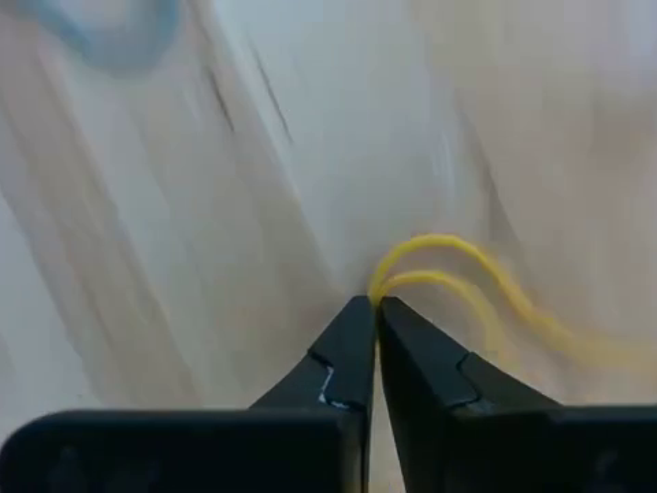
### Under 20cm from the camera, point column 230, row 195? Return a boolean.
true

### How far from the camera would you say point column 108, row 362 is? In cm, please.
Roughly 11.9cm from the viewpoint.

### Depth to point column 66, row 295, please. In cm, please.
Depth: 11.9cm.

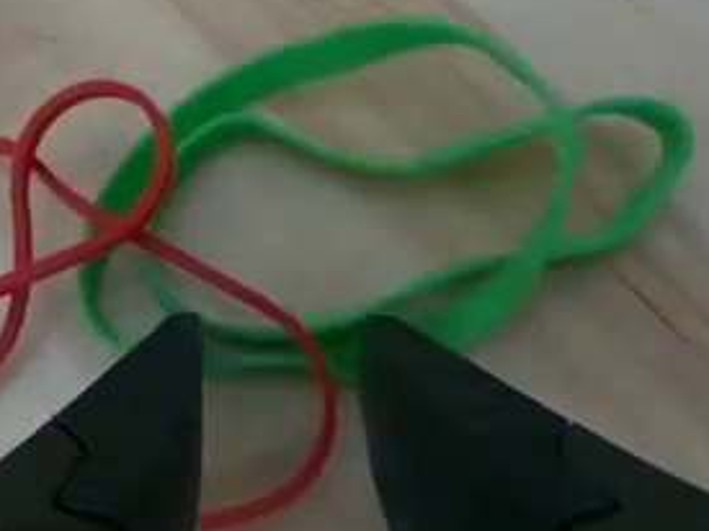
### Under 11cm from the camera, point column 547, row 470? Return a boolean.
true

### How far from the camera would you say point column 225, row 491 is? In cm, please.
Roughly 10.6cm from the viewpoint.

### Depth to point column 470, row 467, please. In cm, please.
Depth: 7.6cm.

